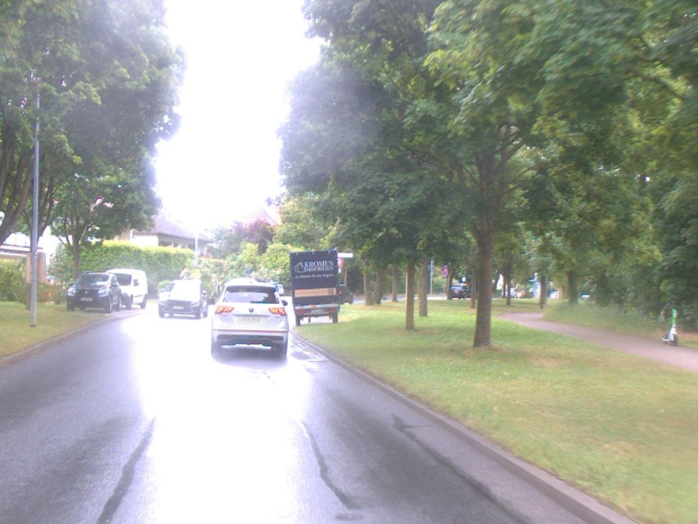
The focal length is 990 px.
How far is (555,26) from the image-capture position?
894cm

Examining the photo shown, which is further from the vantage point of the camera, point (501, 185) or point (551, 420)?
point (501, 185)

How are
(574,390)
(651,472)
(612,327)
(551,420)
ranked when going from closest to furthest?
(651,472) → (551,420) → (574,390) → (612,327)

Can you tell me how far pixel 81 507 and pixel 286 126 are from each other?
1560cm

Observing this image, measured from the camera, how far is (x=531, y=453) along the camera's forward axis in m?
8.76

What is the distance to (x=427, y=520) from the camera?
267 inches

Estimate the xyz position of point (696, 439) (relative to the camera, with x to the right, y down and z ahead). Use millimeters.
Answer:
(3307, 1610, 9461)

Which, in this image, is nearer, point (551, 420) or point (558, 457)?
point (558, 457)

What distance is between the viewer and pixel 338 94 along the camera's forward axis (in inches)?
777

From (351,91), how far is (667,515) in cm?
1468

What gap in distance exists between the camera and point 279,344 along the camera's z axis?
2240cm

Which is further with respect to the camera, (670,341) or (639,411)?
(670,341)

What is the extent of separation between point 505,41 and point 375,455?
16.1 ft

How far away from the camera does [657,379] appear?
1673 centimetres

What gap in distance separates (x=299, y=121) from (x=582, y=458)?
501 inches

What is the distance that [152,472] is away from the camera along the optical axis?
8.22 meters

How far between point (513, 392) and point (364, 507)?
6882mm

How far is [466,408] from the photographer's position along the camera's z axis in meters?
11.8

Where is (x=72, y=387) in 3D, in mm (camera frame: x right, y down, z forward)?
(-4313, 1853, 15346)

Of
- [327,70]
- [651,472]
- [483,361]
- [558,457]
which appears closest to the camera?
[651,472]

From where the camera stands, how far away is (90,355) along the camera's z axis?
846 inches

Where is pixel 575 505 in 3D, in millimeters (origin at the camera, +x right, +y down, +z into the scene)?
(1631, 1670, 7131)

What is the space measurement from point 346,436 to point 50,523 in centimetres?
448
